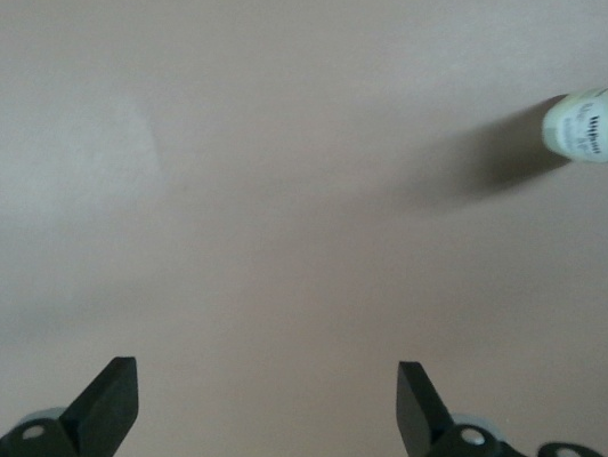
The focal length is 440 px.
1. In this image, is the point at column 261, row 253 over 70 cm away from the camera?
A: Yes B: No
B
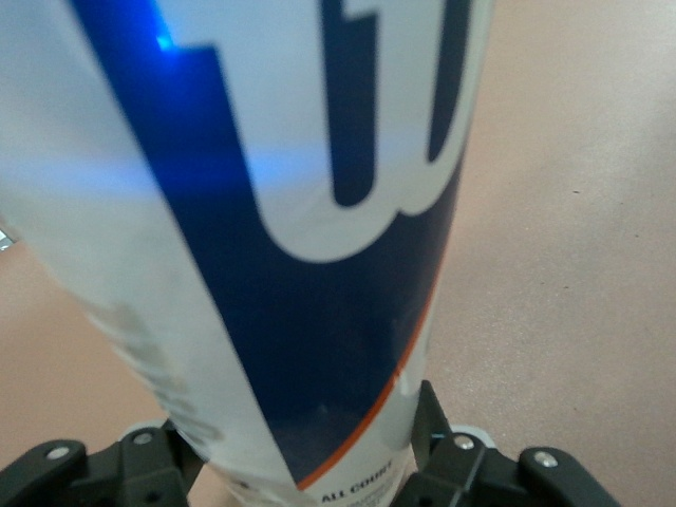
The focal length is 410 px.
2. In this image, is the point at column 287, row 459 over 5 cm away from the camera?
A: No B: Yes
B
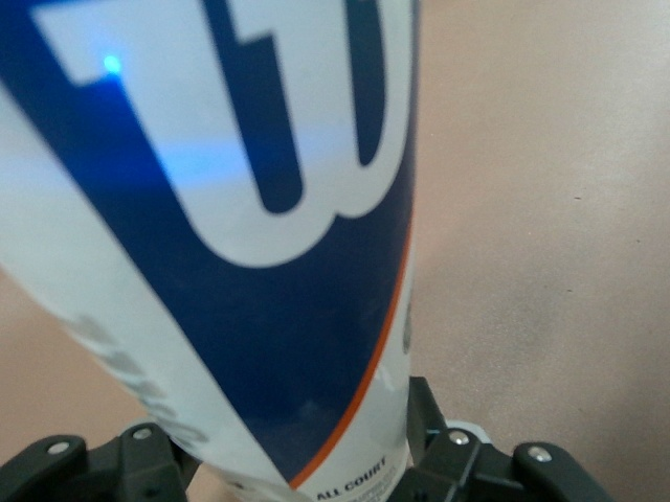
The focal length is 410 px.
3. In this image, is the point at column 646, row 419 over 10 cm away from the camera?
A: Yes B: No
A
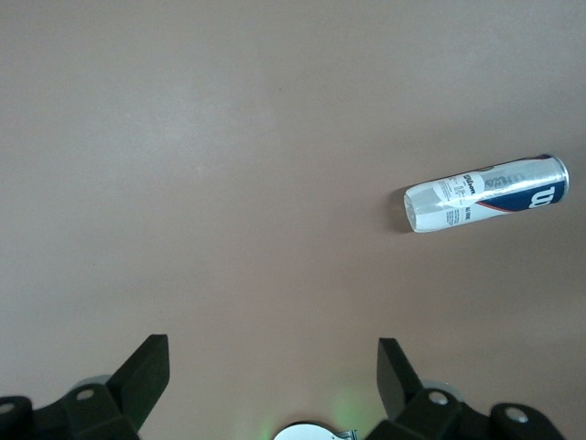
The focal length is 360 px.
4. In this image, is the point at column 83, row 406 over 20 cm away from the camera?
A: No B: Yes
A
